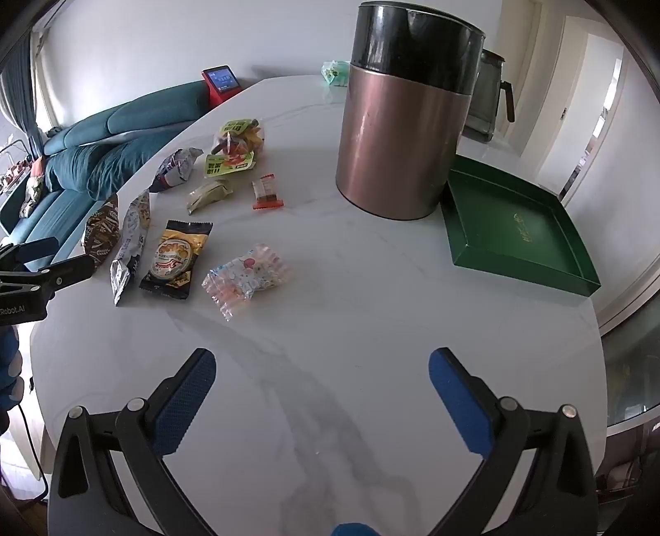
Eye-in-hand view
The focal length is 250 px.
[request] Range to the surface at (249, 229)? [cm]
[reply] Roughly 27.3cm.
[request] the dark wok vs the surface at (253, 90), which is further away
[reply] The camera can't see the dark wok from here.
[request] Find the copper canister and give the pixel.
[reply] (396, 136)
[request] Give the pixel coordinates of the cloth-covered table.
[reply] I can't find the cloth-covered table in this picture.
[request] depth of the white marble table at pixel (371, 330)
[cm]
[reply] Roughly 21.5cm.
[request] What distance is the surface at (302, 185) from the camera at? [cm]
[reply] Roughly 32.1cm.
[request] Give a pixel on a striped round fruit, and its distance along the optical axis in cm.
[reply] I'd need a view that shows the striped round fruit, and this one doesn't.
